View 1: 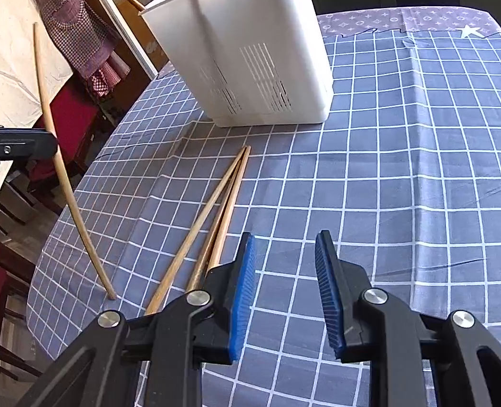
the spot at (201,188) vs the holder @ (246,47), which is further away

The spot at (201,188).

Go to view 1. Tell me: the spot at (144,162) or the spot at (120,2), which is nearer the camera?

The spot at (144,162).

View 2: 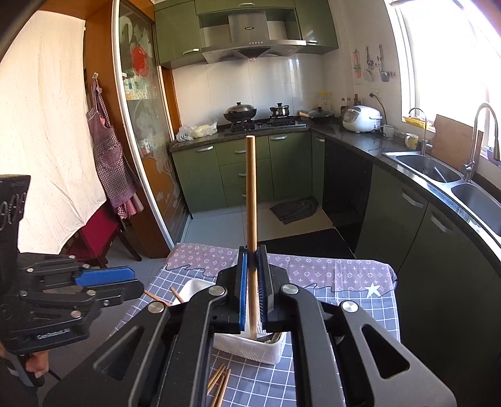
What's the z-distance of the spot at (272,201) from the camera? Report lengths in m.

Roughly 1.969 m.

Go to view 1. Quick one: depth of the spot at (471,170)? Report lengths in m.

Roughly 0.177 m.

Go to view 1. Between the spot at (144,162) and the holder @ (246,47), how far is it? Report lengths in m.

Roughly 0.208 m.

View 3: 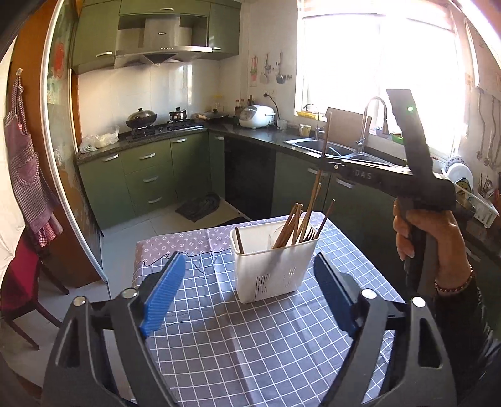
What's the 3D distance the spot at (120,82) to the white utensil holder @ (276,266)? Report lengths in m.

Roughly 2.207 m.

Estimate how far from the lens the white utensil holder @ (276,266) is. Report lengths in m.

Roughly 0.307 m.

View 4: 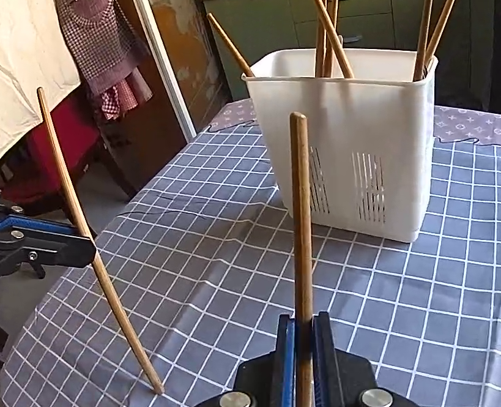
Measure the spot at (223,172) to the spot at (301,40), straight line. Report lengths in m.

Roughly 1.476 m.

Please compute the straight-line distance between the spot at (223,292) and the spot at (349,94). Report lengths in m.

Roughly 0.203 m.

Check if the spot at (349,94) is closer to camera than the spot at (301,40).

Yes.

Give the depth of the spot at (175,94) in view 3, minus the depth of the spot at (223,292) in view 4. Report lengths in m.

1.489 m.

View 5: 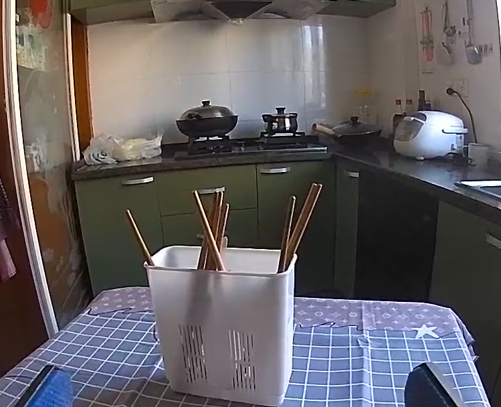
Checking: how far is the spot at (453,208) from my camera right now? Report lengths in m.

Roughly 1.079 m.

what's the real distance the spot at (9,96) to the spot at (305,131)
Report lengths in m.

Roughly 1.737 m.

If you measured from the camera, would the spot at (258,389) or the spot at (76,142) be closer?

The spot at (258,389).

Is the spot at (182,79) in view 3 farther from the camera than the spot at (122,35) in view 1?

Yes.

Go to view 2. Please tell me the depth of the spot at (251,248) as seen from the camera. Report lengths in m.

Roughly 0.125 m.

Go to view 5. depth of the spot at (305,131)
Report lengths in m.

Roughly 2.495 m.

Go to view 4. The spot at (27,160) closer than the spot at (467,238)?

No.

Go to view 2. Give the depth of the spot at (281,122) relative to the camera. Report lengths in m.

Roughly 1.704 m.

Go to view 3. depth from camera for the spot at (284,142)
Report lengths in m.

Roughly 1.193 m.

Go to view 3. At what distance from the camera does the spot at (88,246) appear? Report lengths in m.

Roughly 0.968 m.

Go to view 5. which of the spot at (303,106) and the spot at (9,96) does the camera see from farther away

The spot at (303,106).

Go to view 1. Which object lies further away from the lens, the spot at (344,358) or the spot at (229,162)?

The spot at (229,162).

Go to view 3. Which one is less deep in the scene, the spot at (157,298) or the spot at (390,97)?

The spot at (157,298).

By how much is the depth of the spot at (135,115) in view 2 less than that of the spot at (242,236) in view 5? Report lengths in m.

1.010 m.

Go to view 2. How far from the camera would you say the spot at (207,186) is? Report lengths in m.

Roughly 1.815 m.

